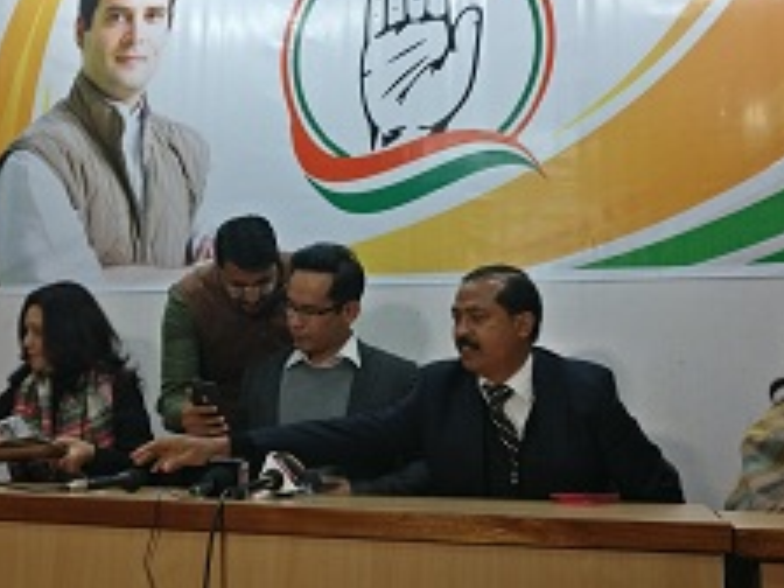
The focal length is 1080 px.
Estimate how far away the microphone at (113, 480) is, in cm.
217.0
